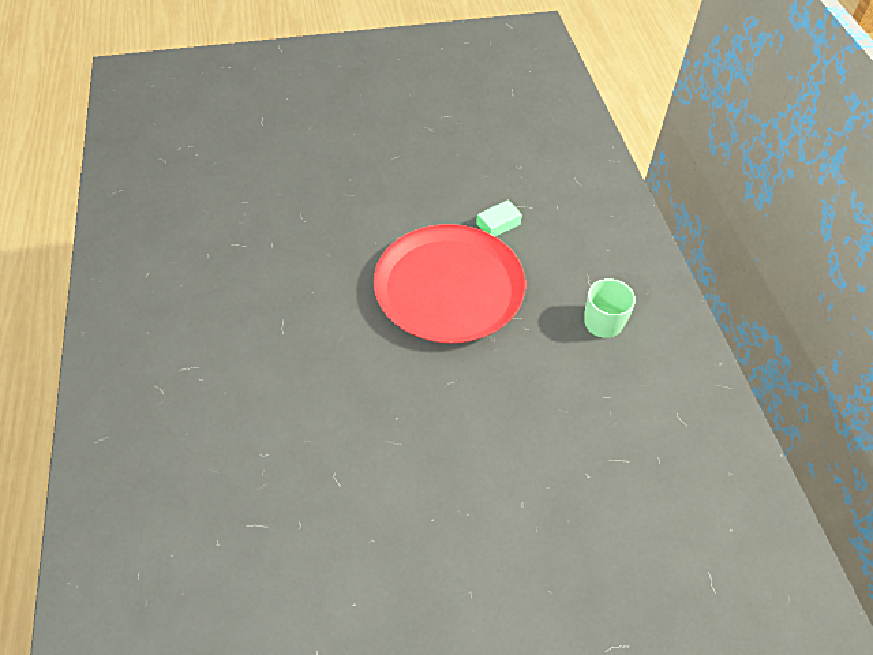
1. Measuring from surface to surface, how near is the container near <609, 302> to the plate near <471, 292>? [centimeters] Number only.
6.4
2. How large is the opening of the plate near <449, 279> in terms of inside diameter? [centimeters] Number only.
16.0
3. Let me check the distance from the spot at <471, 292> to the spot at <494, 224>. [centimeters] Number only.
9.3
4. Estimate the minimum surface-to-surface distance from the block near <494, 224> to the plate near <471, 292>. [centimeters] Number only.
0.7
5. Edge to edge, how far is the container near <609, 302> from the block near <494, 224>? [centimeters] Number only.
13.7
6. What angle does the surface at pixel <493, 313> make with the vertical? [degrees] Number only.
89
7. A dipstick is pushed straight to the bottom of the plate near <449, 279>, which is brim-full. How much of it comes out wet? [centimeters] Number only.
1.2
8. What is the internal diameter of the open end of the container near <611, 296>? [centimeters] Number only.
4.4
